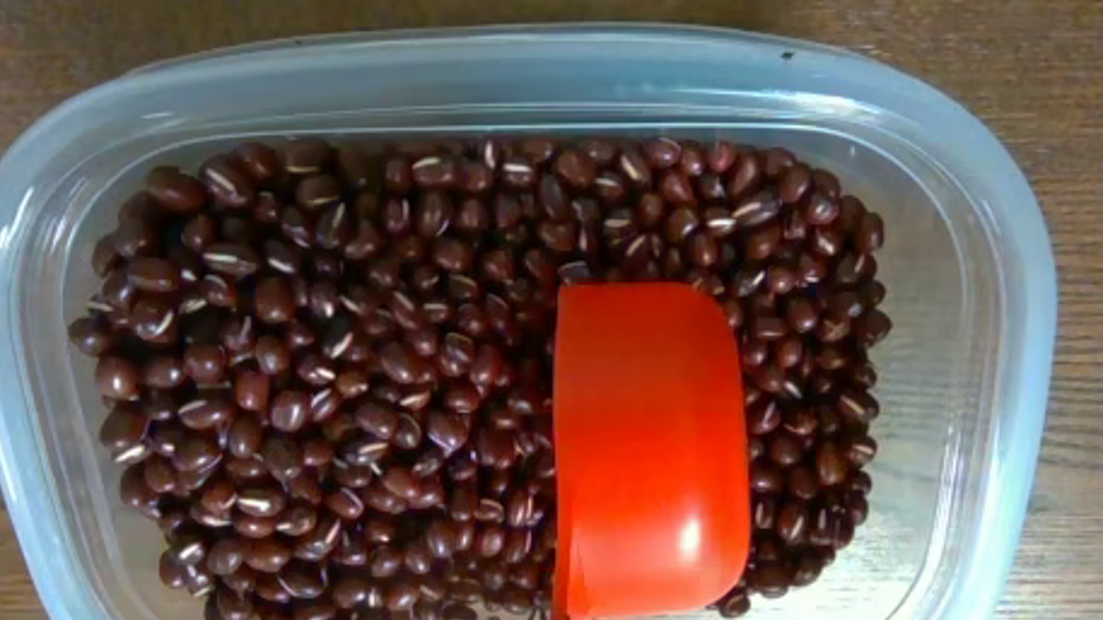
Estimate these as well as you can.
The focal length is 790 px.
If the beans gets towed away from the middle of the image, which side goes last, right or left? right
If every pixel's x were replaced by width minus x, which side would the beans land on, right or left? right
